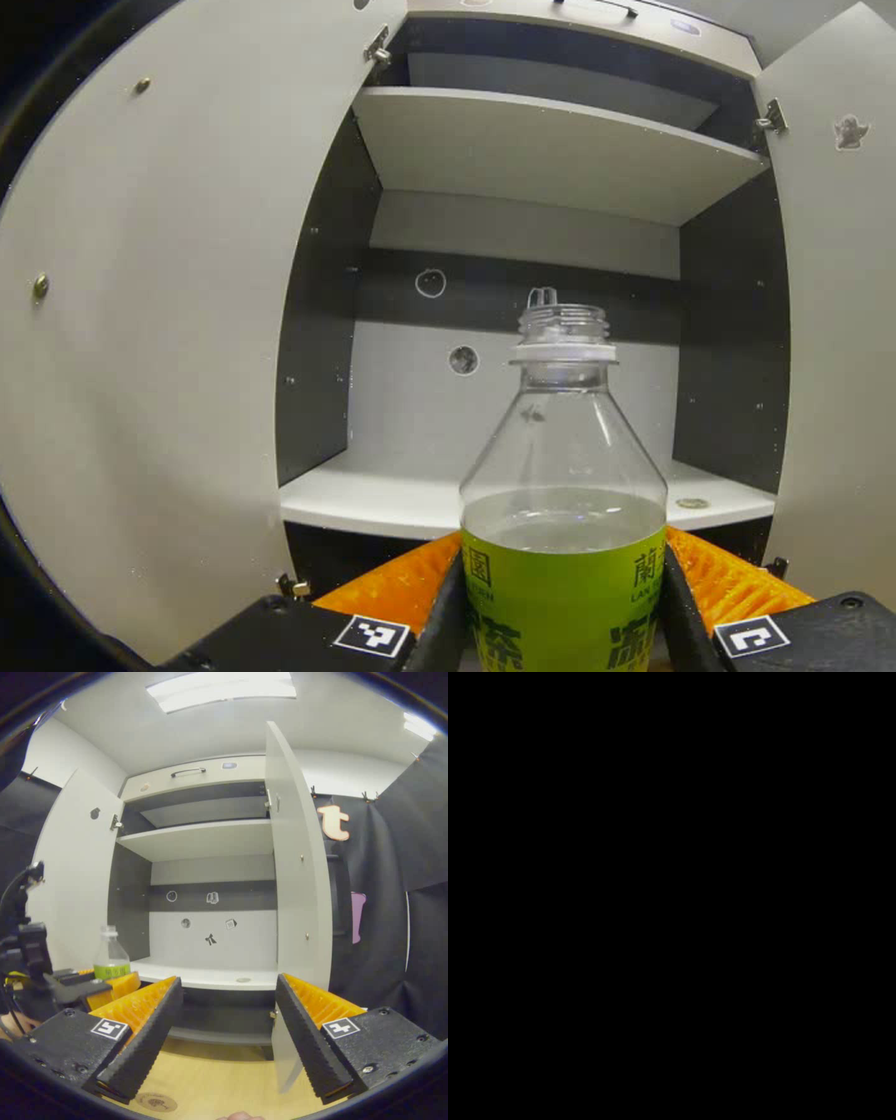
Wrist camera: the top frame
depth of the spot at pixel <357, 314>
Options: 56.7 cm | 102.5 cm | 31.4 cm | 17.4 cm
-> 56.7 cm
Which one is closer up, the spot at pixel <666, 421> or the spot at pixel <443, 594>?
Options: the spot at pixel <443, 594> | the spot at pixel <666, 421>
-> the spot at pixel <443, 594>
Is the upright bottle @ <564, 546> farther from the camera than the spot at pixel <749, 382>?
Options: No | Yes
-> No
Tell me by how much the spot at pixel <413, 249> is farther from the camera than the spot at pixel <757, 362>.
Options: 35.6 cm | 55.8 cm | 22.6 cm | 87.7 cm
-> 22.6 cm
